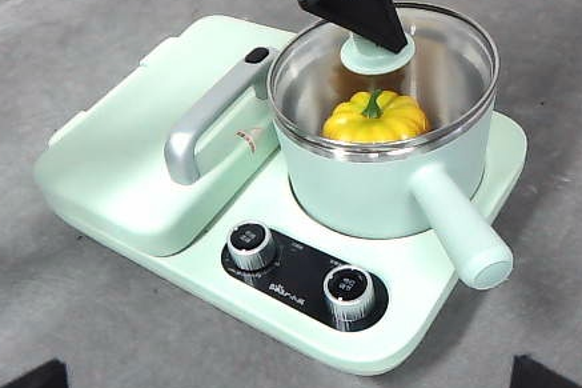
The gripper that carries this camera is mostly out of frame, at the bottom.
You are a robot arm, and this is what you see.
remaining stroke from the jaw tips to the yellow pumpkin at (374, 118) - 0.337 meters.
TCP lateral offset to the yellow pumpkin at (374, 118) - 0.064 meters to the right.
